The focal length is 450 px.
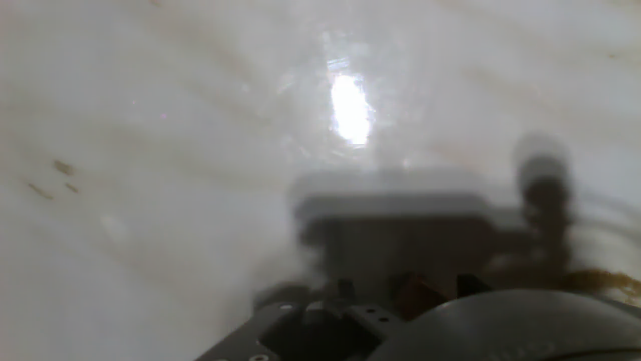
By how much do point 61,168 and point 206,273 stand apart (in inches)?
3.52

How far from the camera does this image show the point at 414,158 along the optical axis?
0.226 meters

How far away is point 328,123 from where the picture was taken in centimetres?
22.6

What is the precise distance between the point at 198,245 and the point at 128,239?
1.40 inches

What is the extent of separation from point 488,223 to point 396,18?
11.1cm

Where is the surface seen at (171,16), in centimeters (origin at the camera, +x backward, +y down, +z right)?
(-22.4, -8.2, -7.7)

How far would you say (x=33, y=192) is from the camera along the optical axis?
22.9 cm

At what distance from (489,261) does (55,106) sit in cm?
23.0

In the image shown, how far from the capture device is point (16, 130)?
22.8 centimetres

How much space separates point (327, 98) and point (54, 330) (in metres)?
0.183

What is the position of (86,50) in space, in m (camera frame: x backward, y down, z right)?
(-0.225, -0.065, -0.119)

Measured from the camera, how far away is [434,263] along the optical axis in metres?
0.229

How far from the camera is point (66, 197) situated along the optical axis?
22.9 centimetres

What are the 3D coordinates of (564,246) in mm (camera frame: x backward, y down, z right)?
(-228, 32, 119)

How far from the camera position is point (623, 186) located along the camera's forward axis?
22.6 cm

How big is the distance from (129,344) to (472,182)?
192mm

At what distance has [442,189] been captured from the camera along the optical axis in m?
0.227

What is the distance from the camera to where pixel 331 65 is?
22.5 cm
